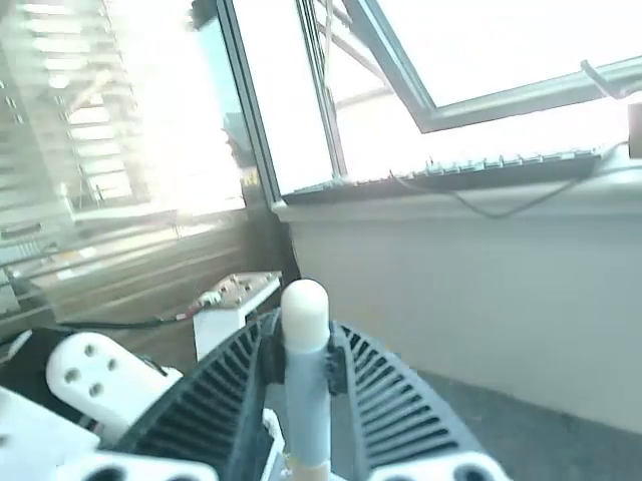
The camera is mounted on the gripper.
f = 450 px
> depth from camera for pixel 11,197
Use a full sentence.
The depth at pixel 11,197 is 0.583 m.
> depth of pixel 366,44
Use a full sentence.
The range from the camera to pixel 366,44 is 0.999 m.
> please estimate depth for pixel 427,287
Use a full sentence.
Pixel 427,287 appears at a camera distance of 0.617 m.
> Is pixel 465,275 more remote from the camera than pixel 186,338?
nope
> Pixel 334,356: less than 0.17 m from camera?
yep
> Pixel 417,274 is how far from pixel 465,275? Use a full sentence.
The 3D distance between pixel 465,275 and pixel 417,274 comes to 0.076 m.
